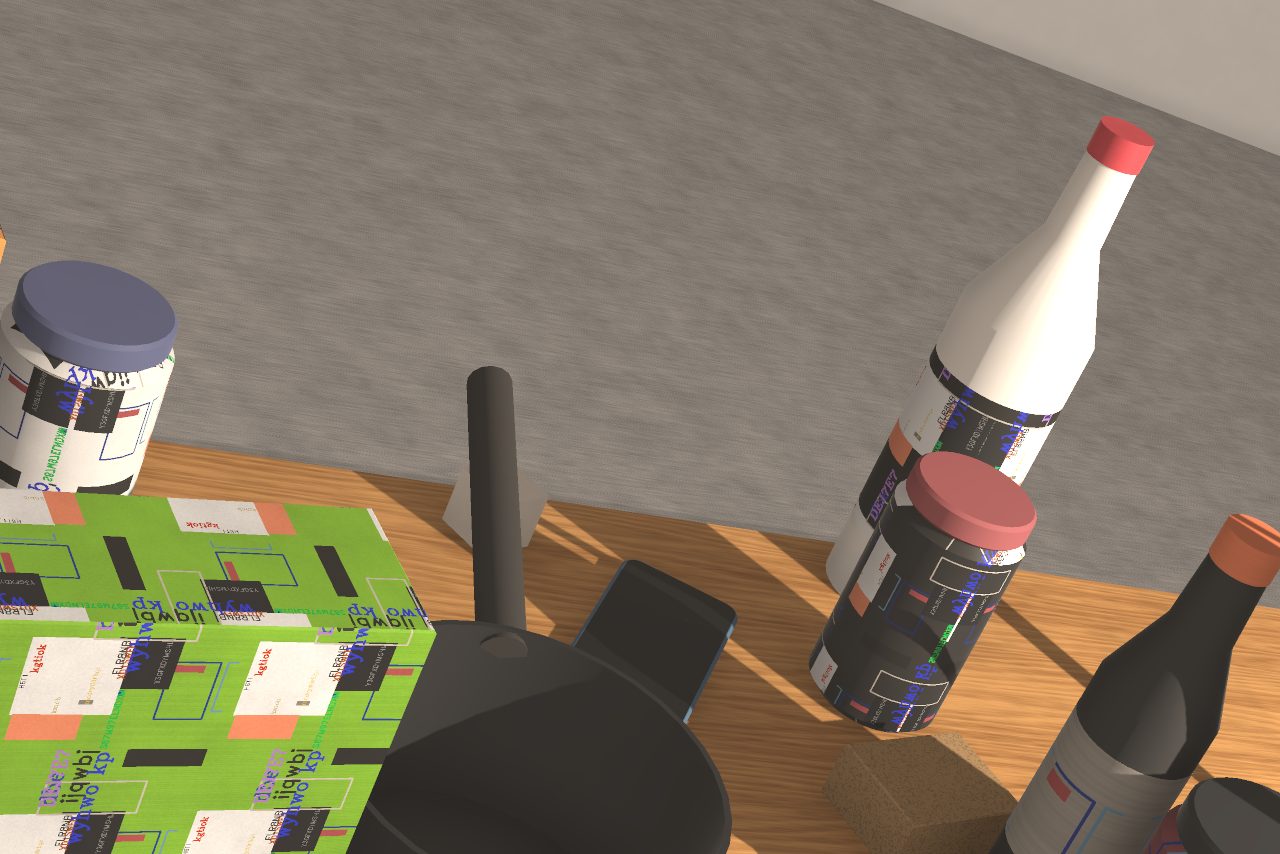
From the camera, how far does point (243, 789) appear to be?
756 mm

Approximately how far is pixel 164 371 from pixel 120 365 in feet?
0.099

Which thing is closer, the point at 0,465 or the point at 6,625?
the point at 6,625

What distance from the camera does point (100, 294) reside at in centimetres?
106.5

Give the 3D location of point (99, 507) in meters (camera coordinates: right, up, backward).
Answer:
(-0.171, -0.025, -0.737)

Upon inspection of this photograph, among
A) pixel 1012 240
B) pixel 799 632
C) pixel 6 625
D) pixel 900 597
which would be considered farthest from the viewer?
pixel 1012 240

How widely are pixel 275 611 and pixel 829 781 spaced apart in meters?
0.475

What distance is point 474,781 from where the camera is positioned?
1027 mm

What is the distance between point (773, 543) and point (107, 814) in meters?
0.641

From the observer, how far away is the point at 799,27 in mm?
4147

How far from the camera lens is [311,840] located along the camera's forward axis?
78.4 centimetres

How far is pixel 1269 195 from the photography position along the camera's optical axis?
4.349m

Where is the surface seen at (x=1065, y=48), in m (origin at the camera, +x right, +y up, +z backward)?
(0.818, 0.727, -4.491)

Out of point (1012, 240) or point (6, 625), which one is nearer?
point (6, 625)

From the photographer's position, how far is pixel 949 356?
124.0cm

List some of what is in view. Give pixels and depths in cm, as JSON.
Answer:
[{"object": "jar", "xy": [81, 378], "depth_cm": 103.6}]

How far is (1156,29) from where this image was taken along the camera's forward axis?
4.468m

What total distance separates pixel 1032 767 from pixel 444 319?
1600mm
